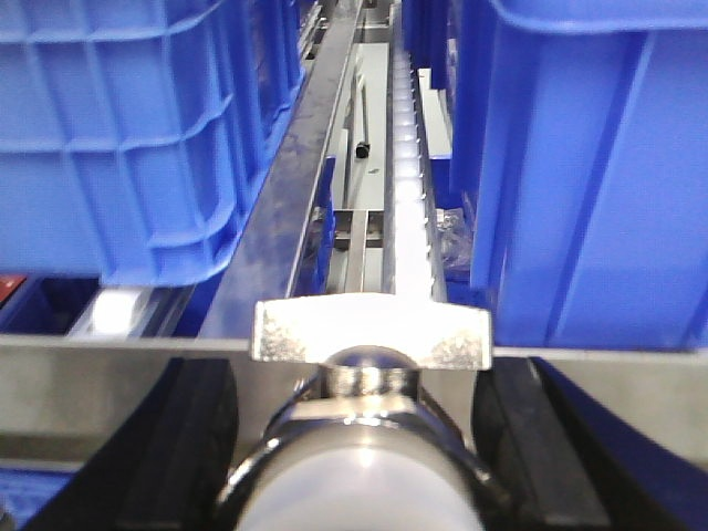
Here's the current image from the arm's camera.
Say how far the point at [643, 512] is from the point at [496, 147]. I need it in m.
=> 0.194 m
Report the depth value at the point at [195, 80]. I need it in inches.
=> 10.3 in
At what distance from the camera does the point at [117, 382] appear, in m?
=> 0.270 m
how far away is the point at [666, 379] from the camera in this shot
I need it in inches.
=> 9.4 in
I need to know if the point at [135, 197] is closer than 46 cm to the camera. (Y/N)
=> Y
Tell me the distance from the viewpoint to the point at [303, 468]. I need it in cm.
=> 8.3 cm
